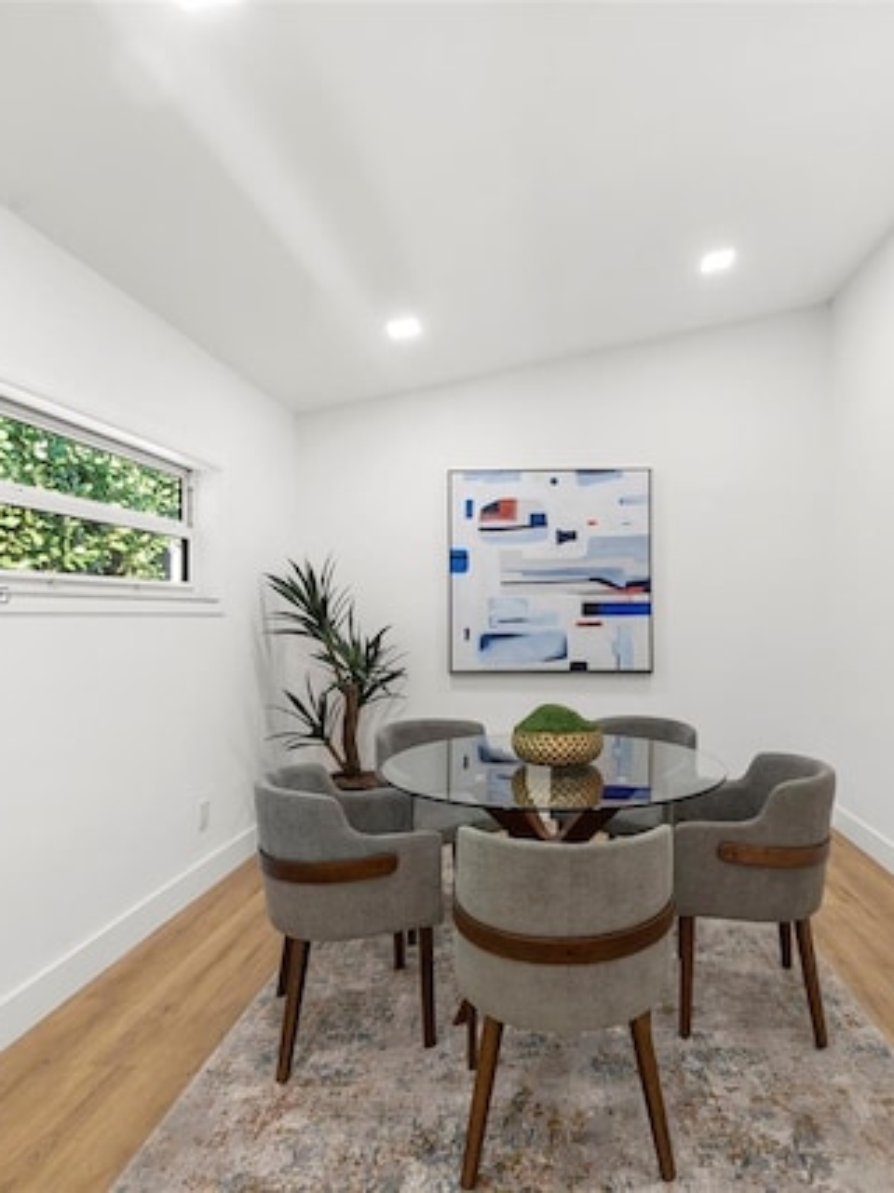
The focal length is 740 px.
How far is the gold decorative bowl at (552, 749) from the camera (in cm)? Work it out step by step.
Endpoints: (512, 750), (603, 747)
True size ≈ 30.9 cm
Apparent size = sqrt((603 - 512)^2 + (750 - 747)^2) = 91 px
Distance = focal length * true size / apparent size = 740 * 30.9 / 91 = 251.3 cm
